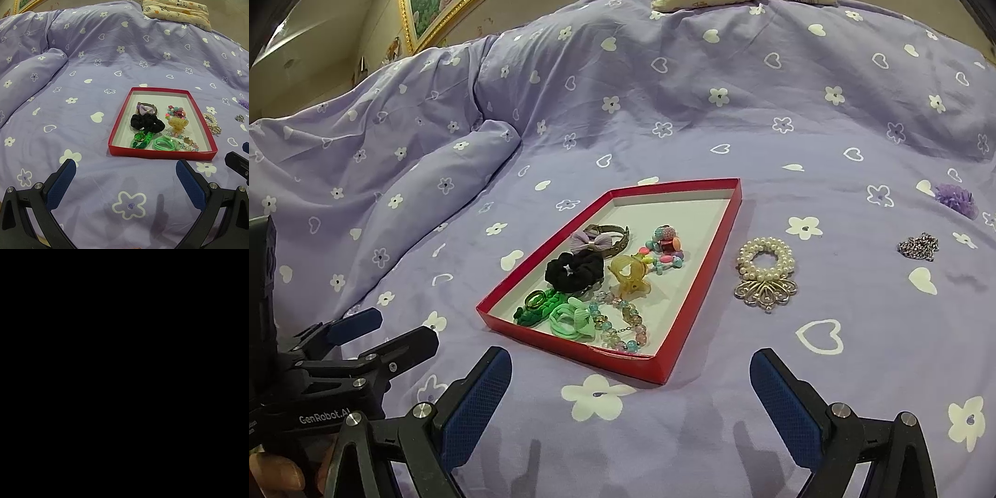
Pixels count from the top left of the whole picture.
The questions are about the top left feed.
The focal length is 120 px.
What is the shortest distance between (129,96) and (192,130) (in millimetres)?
223

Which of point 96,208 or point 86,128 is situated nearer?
point 96,208

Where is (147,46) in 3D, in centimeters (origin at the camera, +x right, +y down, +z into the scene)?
(11.7, -40.0, 51.1)

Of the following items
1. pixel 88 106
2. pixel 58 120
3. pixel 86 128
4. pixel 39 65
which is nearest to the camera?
pixel 86 128

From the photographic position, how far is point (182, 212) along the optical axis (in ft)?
0.368

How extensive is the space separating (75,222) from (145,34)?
0.722m

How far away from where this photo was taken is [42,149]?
0.726 feet

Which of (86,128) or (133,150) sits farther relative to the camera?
(86,128)

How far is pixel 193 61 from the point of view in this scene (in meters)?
0.515

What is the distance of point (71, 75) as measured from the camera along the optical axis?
1.778 feet

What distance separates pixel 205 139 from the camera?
224mm

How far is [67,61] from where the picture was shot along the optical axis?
611 millimetres

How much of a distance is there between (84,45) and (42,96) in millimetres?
379

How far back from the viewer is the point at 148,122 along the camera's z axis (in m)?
0.253

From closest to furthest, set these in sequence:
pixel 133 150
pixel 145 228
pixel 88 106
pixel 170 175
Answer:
pixel 145 228 → pixel 170 175 → pixel 133 150 → pixel 88 106

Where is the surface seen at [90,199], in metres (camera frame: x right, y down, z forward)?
(-0.047, 0.102, 0.137)

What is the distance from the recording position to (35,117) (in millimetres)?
313

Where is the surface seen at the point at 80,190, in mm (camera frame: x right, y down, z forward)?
(-64, 96, 147)

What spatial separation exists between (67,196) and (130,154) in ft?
0.427

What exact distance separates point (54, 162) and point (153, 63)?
59.2cm

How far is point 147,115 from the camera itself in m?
0.292

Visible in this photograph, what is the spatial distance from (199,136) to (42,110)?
47.9cm

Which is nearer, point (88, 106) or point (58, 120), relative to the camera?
point (58, 120)
